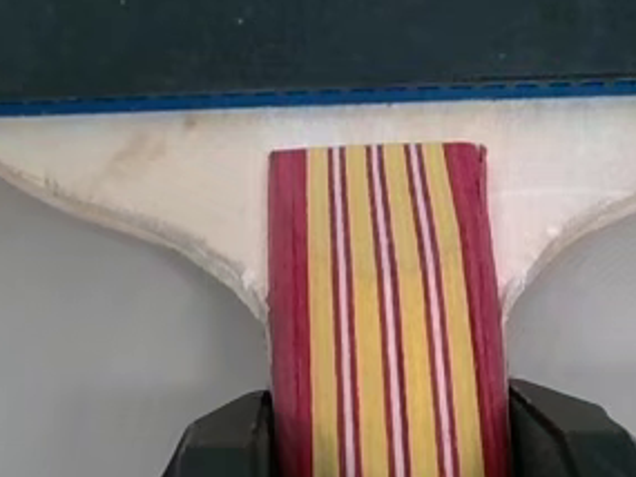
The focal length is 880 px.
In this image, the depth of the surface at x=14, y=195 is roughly 0.13 m.
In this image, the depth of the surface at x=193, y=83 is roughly 0.11 m.
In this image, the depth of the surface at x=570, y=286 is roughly 0.12 m.
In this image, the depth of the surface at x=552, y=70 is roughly 0.11 m.
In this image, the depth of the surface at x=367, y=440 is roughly 0.08 m.
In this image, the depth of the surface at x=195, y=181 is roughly 0.11 m.
